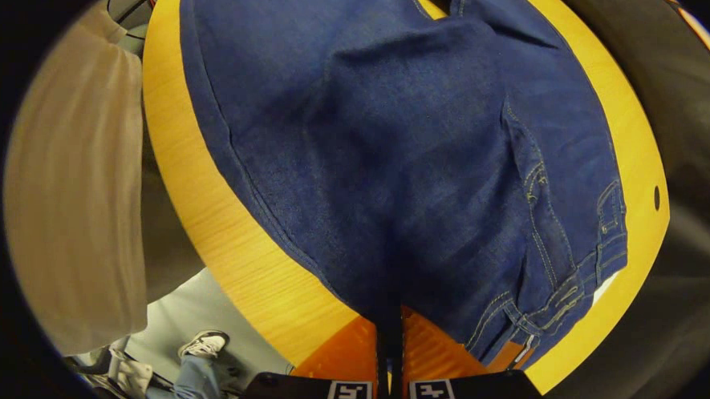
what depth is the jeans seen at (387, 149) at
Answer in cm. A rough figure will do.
16 cm

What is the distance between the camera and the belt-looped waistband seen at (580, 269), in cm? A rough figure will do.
17 cm

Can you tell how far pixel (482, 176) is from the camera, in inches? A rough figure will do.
6 in

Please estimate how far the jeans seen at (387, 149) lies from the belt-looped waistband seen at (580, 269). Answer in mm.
226 mm

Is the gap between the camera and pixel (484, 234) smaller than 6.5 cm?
nope

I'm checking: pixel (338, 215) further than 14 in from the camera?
nope

